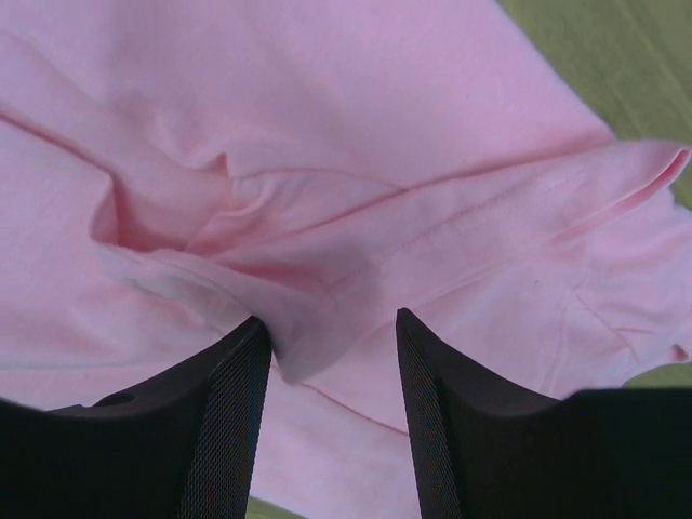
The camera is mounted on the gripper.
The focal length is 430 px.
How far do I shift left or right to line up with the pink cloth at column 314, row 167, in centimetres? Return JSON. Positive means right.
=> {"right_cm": -0.7}
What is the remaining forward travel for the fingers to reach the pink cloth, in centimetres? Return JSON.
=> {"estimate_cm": 4.3}
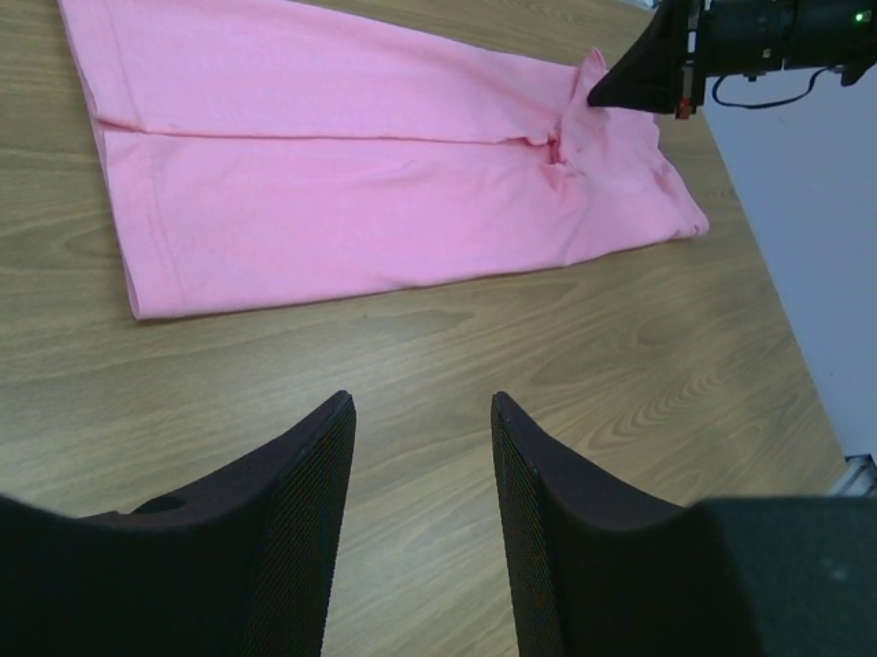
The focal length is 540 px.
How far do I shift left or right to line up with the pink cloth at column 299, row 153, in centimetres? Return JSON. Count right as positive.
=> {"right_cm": -9.0}
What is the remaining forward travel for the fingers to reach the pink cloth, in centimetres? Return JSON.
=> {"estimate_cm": 24.1}
